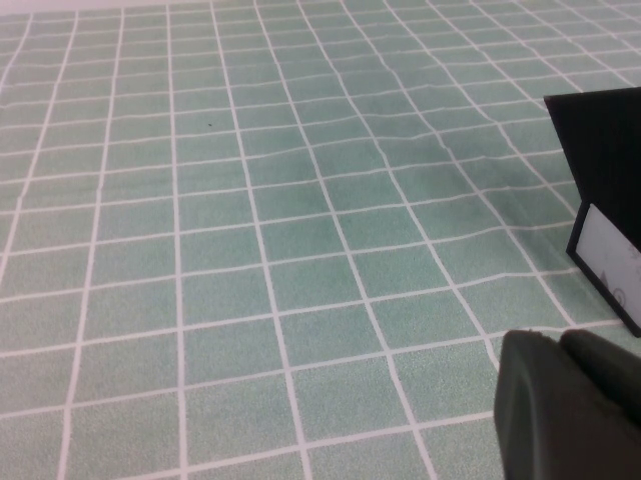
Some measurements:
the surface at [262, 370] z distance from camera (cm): 29.3
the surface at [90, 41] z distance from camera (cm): 63.3
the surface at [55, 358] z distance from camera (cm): 30.5
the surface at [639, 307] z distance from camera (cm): 30.0
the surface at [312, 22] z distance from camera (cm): 64.9
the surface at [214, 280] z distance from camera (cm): 34.4
